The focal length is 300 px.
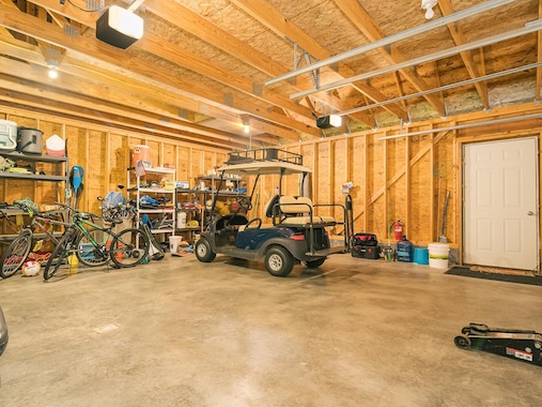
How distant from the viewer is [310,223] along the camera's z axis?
4.53 metres

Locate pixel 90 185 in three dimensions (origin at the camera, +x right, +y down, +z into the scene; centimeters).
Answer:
(-408, -40, 659)

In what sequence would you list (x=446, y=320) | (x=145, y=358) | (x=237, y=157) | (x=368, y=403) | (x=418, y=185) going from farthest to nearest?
(x=418, y=185) → (x=237, y=157) → (x=446, y=320) → (x=145, y=358) → (x=368, y=403)

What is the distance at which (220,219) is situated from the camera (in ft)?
19.0

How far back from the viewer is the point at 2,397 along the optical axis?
1.62 metres

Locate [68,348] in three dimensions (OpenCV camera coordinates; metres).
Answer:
(-1.54, 1.10, 2.23)

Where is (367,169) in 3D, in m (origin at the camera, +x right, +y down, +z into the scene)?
(2.32, -0.81, 7.32)

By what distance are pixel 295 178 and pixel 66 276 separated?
6.19m

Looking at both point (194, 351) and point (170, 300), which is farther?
point (170, 300)

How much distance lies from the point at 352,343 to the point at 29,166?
6.06m

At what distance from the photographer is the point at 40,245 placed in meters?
5.22

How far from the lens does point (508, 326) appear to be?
2.89 m

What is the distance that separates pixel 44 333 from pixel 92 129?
5347 mm

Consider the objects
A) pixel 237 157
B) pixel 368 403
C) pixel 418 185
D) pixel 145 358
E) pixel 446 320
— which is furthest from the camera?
pixel 418 185

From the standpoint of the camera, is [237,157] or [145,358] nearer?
[145,358]

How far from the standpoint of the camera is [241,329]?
8.65ft

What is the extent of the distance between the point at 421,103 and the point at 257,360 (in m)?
6.63

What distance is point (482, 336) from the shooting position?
7.66ft

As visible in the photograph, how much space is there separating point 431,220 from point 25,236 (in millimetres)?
7382

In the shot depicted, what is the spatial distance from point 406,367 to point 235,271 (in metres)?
3.37

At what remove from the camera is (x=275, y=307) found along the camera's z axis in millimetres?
3237

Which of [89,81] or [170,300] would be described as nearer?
[170,300]

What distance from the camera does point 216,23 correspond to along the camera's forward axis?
379cm
